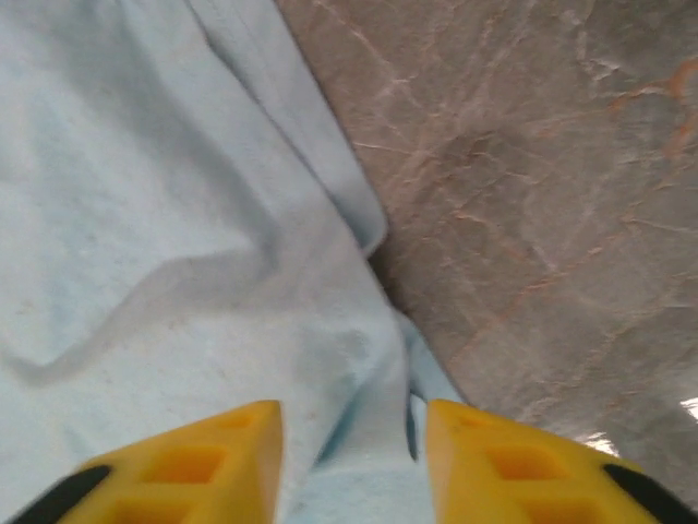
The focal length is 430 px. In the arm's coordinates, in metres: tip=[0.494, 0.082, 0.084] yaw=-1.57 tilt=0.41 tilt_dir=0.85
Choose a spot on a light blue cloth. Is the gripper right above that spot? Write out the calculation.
Light blue cloth: at (192, 221)
Where the gripper would land: (408, 326)
Offset right in the image: about -0.086 m
Offset up in the image: about 0.035 m
Image right, in the arm's axes = (cos(yaw), sin(yaw)) = (cos(-1.57), sin(-1.57)) = (0.001, -1.000)
Image up, in the arm's axes = (-sin(yaw), cos(yaw)) = (1.000, 0.001)
Move = offset right * image right + offset up * image up = -0.086 * (0.001, -1.000) + 0.035 * (1.000, 0.001) = (0.035, 0.086) m
New position = tip + move = (0.494, 0.082) + (0.035, 0.086) = (0.529, 0.168) m
Distance to move = sqrt(0.035^2 + 0.086^2) = 0.093 m
Lined up (within 0.02 m)? 0.093 >= 0.02, so no
